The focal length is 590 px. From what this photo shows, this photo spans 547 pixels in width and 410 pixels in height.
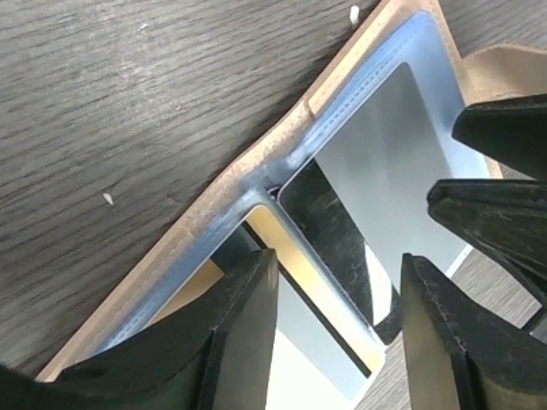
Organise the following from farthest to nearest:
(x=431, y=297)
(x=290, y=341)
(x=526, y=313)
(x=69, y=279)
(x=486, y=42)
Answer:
(x=526, y=313), (x=486, y=42), (x=290, y=341), (x=69, y=279), (x=431, y=297)

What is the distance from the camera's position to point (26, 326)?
130mm

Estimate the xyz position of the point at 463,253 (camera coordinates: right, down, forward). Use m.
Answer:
(0.074, 0.019, 0.220)

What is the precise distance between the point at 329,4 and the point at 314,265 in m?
0.071

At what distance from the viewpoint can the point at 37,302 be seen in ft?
0.424

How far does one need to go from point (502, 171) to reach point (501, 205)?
83mm

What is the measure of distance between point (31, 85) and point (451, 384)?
0.091 meters

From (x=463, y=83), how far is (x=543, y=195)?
0.067 m

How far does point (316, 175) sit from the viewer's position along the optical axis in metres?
0.157

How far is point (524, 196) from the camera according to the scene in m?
0.141

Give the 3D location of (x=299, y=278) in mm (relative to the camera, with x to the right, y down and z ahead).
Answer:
(8, 20, 163)

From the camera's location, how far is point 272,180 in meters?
0.150

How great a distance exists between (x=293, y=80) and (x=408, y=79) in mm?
37

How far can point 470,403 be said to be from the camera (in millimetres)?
67

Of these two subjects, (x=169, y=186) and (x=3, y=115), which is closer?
(x=3, y=115)

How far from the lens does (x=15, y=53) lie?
11.1 centimetres

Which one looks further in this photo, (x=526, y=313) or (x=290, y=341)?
(x=526, y=313)

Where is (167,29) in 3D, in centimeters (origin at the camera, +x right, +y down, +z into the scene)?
(-2.2, -3.8, 12.7)

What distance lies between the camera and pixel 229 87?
14.1 centimetres

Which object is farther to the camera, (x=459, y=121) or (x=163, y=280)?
(x=459, y=121)

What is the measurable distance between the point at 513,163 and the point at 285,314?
0.087 meters

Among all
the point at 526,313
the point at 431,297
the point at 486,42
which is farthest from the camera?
the point at 526,313

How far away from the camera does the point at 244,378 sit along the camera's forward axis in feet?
0.341
